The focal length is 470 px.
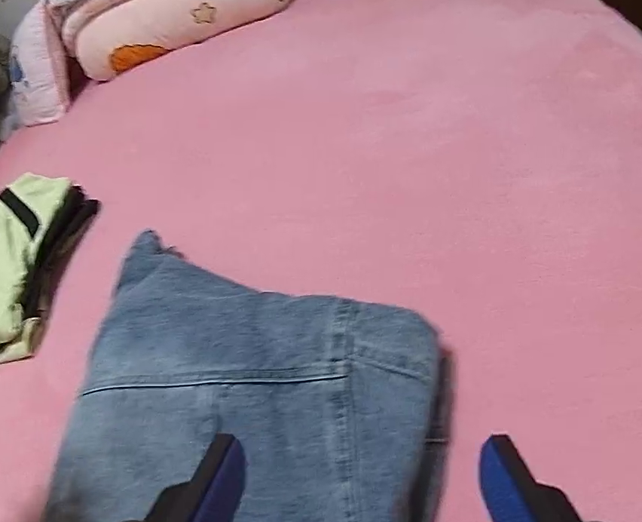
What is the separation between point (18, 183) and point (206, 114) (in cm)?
34.6

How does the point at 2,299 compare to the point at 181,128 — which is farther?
the point at 181,128

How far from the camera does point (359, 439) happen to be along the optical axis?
24.5cm

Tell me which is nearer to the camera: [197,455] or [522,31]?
[197,455]

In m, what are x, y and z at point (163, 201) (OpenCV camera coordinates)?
(-0.209, -0.083, 0.588)

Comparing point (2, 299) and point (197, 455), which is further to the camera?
point (2, 299)

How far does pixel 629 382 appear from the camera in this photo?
0.791ft

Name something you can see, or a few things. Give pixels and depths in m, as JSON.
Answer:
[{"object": "plush pink bed", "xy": [586, 224], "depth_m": 0.341}]

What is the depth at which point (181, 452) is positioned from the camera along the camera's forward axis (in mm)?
266

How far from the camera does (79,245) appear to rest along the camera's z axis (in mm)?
594

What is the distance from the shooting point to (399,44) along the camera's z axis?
709mm

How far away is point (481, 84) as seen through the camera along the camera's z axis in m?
0.545

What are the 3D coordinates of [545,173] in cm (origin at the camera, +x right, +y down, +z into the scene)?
(21.0, -8.9, 39.7)

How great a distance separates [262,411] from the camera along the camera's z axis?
0.269 metres

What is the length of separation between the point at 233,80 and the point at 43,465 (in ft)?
2.350

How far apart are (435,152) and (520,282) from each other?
19.5 centimetres

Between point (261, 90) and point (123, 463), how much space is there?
24.78 inches

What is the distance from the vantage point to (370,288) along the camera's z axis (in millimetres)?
370
